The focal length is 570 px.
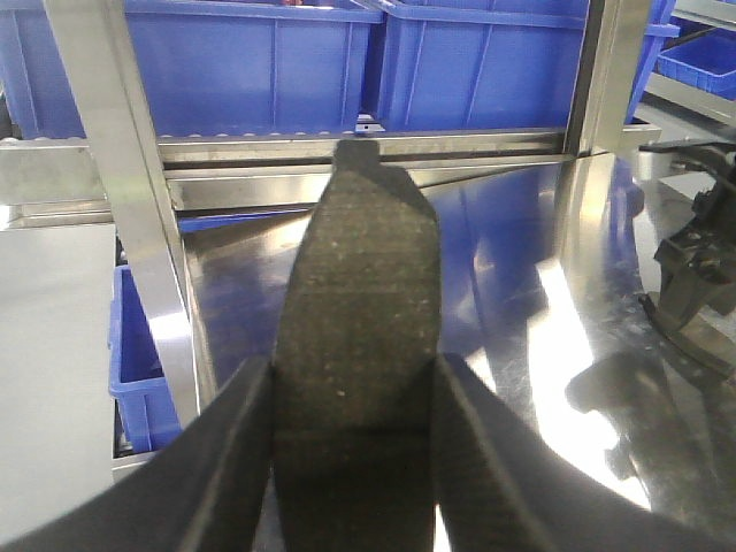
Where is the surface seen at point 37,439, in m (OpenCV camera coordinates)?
(-0.838, 0.498, 1.512)

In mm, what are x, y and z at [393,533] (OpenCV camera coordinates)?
(8, 58, 117)

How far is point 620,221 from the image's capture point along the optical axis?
2.169 ft

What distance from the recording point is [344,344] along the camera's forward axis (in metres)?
0.11

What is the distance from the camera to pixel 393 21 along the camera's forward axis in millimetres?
725

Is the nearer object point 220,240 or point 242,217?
point 220,240

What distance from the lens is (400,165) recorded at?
751 mm

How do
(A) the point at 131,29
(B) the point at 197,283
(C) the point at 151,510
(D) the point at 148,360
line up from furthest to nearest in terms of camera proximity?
(D) the point at 148,360 > (A) the point at 131,29 > (B) the point at 197,283 > (C) the point at 151,510

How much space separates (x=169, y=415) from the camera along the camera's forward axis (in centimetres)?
91.8

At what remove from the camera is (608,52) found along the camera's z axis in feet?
2.40

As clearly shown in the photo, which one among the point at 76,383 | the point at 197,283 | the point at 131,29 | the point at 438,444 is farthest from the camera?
the point at 76,383

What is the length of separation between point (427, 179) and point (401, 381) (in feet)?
2.17

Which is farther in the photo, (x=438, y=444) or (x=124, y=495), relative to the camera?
(x=438, y=444)

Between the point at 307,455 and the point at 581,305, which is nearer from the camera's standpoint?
the point at 307,455

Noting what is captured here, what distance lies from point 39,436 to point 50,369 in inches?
10.34

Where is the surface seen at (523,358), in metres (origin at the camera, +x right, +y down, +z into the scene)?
(0.141, 0.089, 0.473)

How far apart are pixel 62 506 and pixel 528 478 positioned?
5.077 ft

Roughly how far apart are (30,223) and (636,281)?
2.164 ft

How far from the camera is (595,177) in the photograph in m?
0.75

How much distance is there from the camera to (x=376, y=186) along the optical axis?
11.9 cm

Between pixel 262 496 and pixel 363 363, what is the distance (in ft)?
0.10

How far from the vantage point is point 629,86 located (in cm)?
76.6

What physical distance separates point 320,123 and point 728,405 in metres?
0.58
